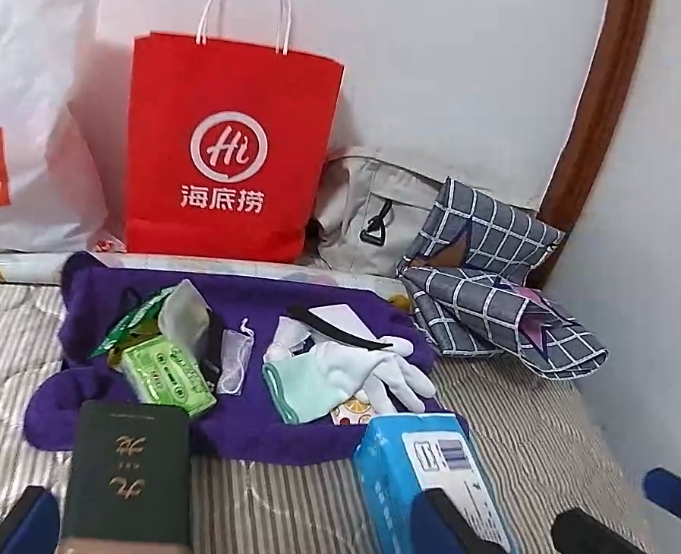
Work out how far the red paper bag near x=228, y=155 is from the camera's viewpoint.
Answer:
19.9 inches
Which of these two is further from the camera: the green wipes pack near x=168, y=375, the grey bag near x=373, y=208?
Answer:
the grey bag
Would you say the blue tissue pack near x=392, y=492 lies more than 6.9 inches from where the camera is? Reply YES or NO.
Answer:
YES
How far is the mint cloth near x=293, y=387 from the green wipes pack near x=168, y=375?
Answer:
4.7 inches
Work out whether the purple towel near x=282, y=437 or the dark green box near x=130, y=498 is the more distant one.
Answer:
the purple towel
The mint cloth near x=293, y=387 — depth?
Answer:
16.4 inches
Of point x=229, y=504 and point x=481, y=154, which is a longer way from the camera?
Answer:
point x=481, y=154
